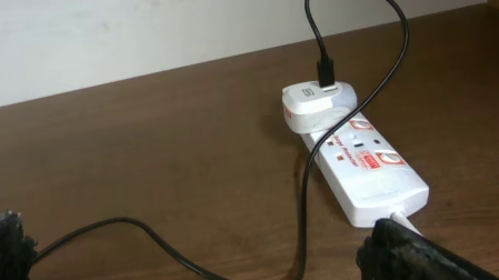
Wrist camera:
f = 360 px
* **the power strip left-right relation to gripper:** Right.
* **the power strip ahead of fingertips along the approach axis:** 0.160 m.
